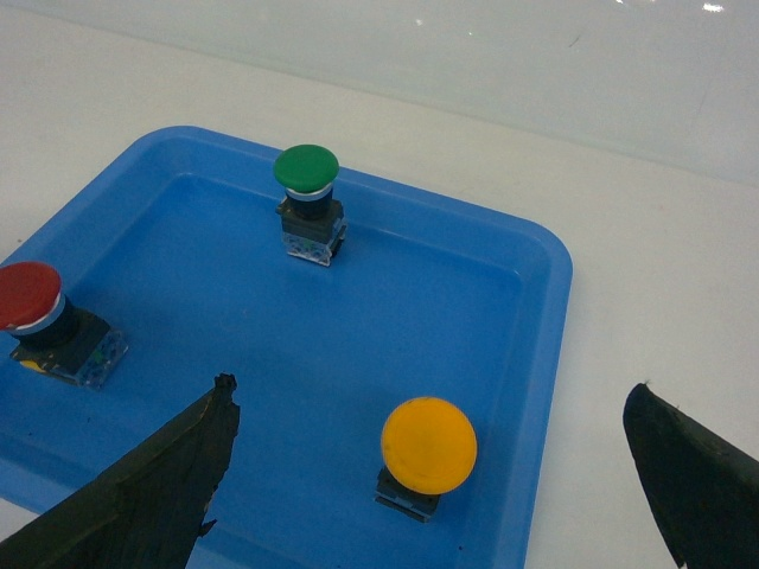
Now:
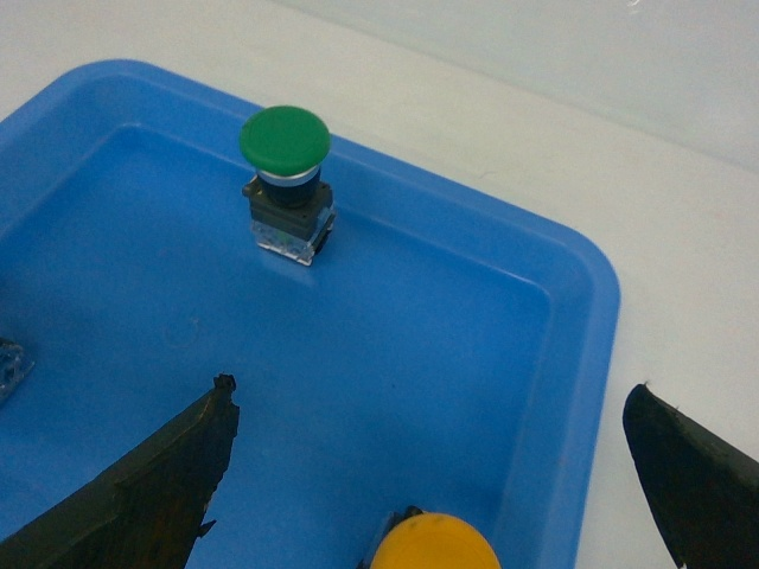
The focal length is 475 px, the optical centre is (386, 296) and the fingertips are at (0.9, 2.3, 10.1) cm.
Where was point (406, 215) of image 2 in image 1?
[403, 223]
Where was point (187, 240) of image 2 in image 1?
[233, 254]
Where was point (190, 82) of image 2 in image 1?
[229, 137]
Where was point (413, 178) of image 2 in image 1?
[406, 194]
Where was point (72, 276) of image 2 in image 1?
[151, 284]
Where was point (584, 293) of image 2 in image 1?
[544, 270]
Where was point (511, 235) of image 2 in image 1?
[485, 231]
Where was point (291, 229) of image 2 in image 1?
[313, 235]
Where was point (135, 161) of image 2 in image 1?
[189, 201]
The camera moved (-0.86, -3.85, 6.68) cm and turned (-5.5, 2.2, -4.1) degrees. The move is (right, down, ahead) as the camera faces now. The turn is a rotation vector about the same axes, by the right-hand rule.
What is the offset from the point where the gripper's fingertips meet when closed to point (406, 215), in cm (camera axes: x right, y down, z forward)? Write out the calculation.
In image 1: (403, 223)
Lens distortion: small
Corrected for the turn = (403, 223) rotated by (5.5, -2.2, 4.1) degrees = (392, 176)
Disparity in y = 176 - 215 = -39 px
Pixels from centre = 176 - 296 = -120 px
Depth = (focal length * move down - pixels from centre * move ahead) / disparity = (475 * (-3.85) - (-120) * 6.68) / (-39) = (-1828.75 - (-801.6)) / (-39) = -1027.15 / (-39) = 26.3 cm
Right of the camera = (x - centre x) * depth / focal length = (406 - 386) * 26.3 / 475 = 1.1 cm
Down from the camera = (y - centre y) * depth / focal length = (215 - 296) * 26.3 / 475 = -4.5 cm
From the fingertips = (right, down, depth) - fingertips = (1.1, -4.5, 26.3) - (0.9, 2.3, 10.1) = (0.2, -6.8, 16.2) cm
Between the fingers? no
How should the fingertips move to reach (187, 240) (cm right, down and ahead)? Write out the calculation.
In image 1: (233, 254)
Lens distortion: small
Corrected for the turn = (233, 254) rotated by (5.5, -2.2, 4.1) degrees = (215, 195)
Disparity in y = 195 - 240 = -45 px
Pixels from centre = 195 - 296 = -101 px
Depth = (focal length * move down - pixels from centre * move ahead) / disparity = (475 * (-3.85) - (-101) * 6.68) / (-45) = (-1828.75 - (-674.68)) / (-45) = -1154.07 / (-45) = 25.6 cm
Right of the camera = (x - centre x) * depth / focal length = (187 - 386) * 25.6 / 475 = -10.7 cm
Down from the camera = (y - centre y) * depth / focal length = (240 - 296) * 25.6 / 475 = -3.0 cm
From the fingertips = (right, down, depth) - fingertips = (-10.7, -3.0, 25.6) - (0.9, 2.3, 10.1) = (-11.6, -5.3, 15.5) cm
Between the fingers? no
